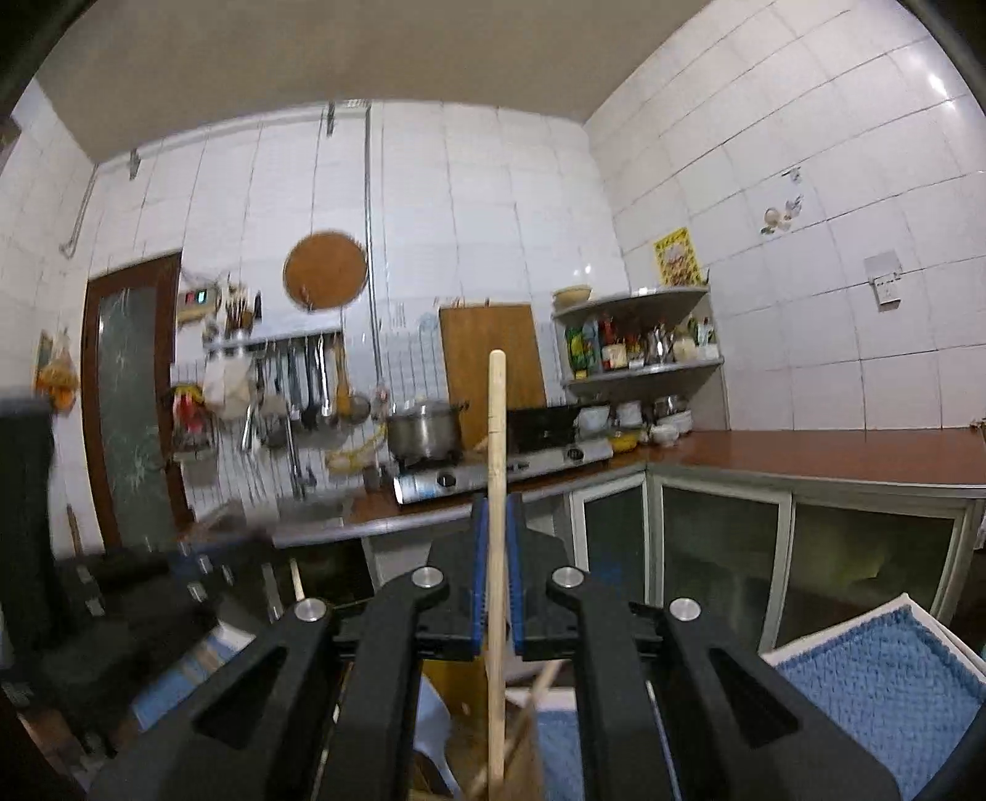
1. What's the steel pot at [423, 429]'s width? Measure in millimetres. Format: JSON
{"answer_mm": 235}
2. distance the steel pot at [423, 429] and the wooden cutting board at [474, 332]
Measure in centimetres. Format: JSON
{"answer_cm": 61.5}
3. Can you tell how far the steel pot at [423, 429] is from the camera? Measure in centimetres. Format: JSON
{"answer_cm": 113.8}
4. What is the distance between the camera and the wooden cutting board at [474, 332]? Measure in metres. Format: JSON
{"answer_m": 1.600}
